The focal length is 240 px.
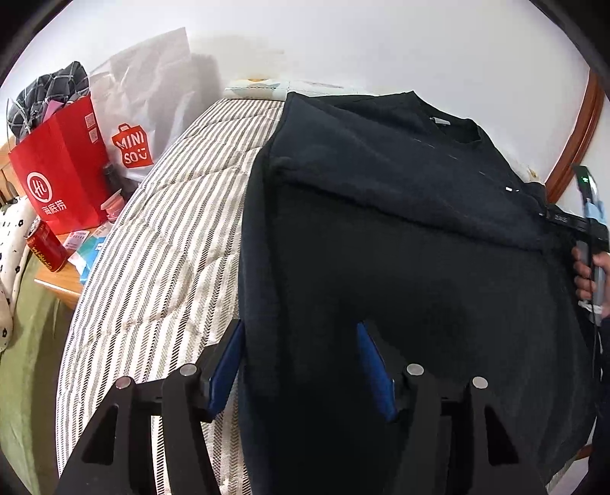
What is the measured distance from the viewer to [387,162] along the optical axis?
0.197 metres

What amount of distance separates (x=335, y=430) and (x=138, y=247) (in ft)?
0.579

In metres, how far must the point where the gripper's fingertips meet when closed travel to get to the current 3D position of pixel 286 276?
0.029

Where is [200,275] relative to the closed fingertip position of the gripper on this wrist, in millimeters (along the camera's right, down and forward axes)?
(-63, -26, 10)

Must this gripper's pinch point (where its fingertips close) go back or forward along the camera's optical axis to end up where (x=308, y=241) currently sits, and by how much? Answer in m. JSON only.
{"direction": "forward", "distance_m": 0.026}

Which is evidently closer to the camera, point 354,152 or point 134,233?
point 134,233

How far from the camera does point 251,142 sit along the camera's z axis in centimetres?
24.3

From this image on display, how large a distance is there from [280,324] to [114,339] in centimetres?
10.6

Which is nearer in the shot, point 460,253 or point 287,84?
point 460,253

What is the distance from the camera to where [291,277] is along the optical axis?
14.1 cm

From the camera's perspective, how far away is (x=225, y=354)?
0.087m

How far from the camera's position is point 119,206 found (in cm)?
36.0

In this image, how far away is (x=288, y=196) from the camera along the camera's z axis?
177 mm

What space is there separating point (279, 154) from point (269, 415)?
0.193 metres

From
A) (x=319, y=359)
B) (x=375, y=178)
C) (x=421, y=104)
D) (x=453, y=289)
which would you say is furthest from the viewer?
(x=421, y=104)

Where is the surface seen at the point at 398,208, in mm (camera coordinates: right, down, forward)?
(80, -43, 177)

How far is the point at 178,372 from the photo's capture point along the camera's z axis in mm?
70

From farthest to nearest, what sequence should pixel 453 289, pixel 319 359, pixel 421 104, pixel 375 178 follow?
pixel 421 104 > pixel 375 178 > pixel 453 289 > pixel 319 359

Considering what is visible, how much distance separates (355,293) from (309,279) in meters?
0.029

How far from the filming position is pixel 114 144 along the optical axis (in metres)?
0.303

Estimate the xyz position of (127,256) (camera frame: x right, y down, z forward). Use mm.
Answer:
(-128, -4, 141)

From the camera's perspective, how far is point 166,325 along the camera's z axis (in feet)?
0.390

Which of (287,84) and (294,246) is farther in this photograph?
(287,84)

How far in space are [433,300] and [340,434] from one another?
0.105 meters

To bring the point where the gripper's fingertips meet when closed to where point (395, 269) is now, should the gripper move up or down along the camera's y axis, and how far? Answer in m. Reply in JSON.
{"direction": "up", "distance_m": 0.030}

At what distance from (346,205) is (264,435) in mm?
165

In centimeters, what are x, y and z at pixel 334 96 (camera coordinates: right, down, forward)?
(5.3, -25.5, 29.6)
